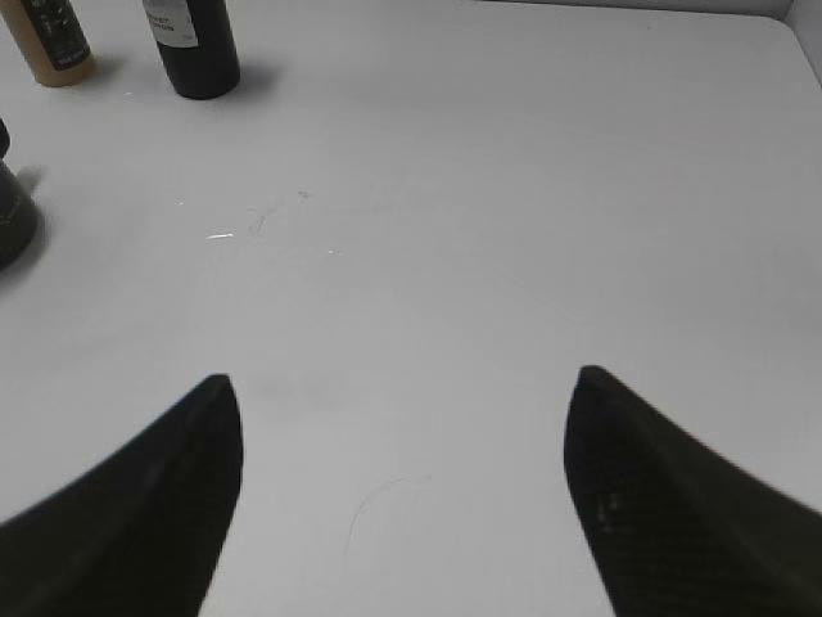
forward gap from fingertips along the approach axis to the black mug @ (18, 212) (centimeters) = 30.0
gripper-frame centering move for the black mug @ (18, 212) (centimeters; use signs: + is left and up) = (24.5, -5.4)
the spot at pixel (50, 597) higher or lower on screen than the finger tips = lower
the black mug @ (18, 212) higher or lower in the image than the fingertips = higher
